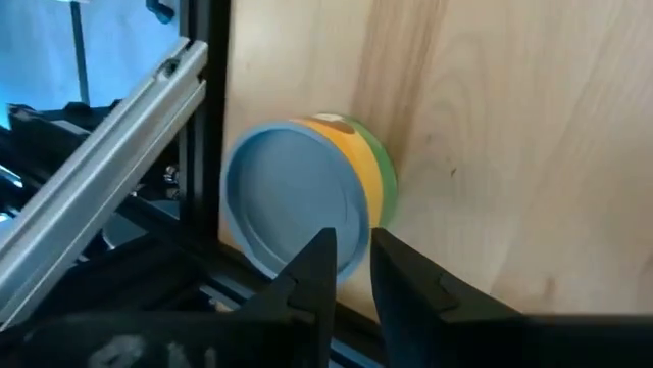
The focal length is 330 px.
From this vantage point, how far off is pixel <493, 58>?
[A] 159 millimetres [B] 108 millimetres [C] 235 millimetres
B
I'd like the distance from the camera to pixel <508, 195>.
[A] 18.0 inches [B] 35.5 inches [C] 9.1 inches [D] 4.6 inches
D
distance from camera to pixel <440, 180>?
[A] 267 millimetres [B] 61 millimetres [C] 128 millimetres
C
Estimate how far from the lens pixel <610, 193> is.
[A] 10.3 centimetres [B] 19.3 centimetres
A
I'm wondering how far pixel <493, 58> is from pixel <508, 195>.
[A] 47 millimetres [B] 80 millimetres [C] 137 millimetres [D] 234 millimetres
A
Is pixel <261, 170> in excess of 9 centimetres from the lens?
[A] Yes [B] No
A
